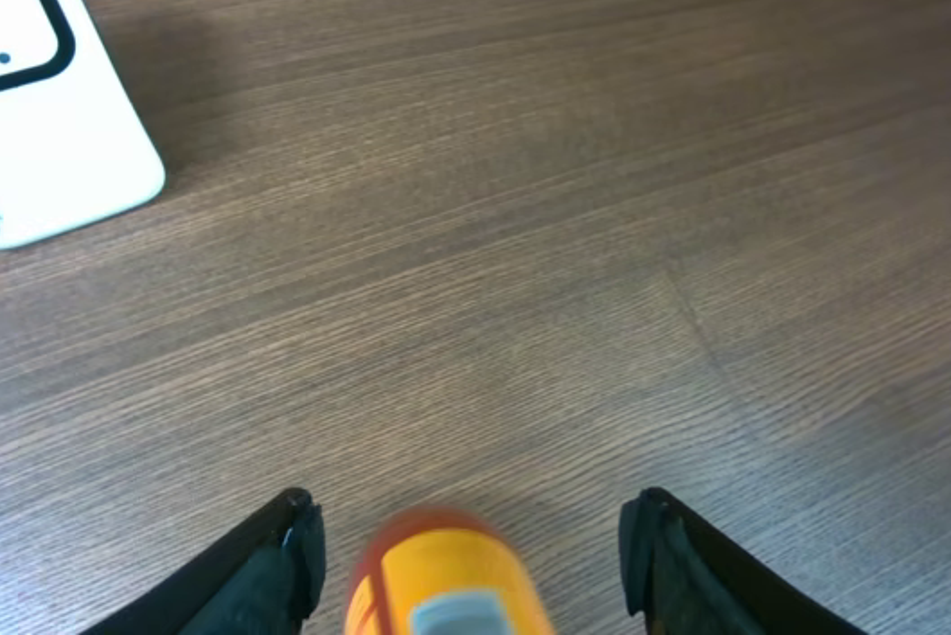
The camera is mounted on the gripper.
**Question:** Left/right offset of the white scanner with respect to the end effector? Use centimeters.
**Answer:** left: 18.0 centimeters

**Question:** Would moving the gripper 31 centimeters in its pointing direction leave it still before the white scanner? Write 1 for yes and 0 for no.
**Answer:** 0

